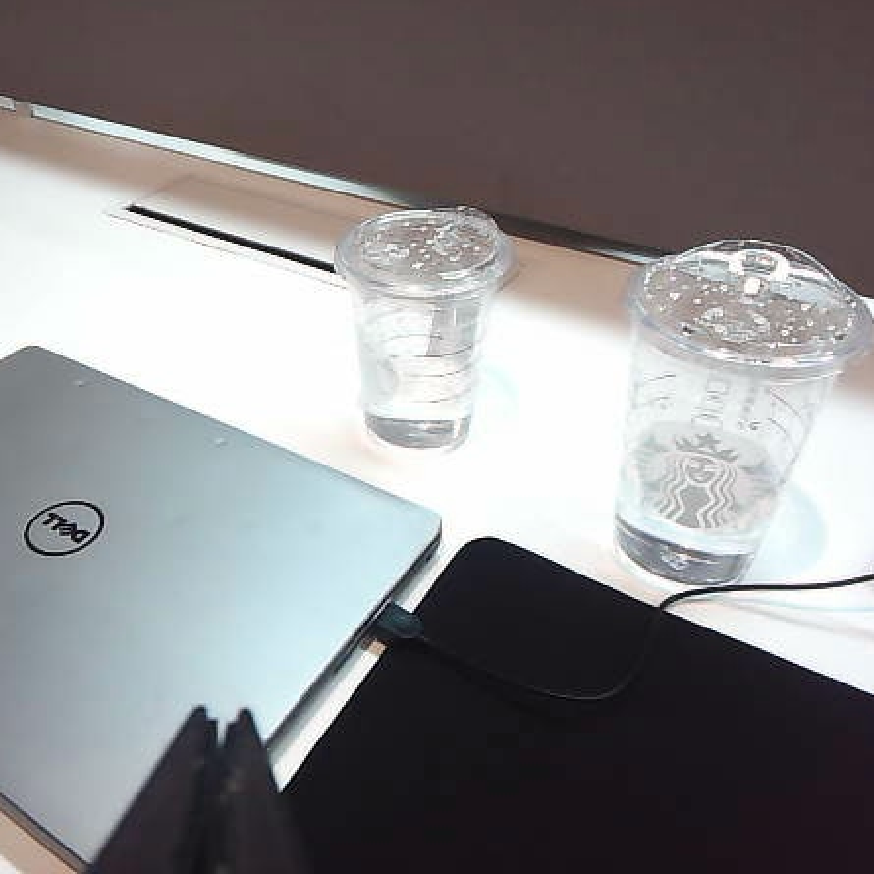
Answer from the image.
If the laptop at (55, 560) were nudged slightly to the right in the image, would the gap between it and the cup at (745, 328) in the photo shrink?
(A) no
(B) yes
=> (B)
If the cup at (745, 328) were shoved straight toward the laptop at (55, 560), which way would it slide in the camera's view, right or left?
(A) right
(B) left
=> (B)
Scanning this photo from bottom to top, which do you reach first, the cup at (745, 328) or the laptop at (55, 560)?
(A) the laptop
(B) the cup
=> (A)
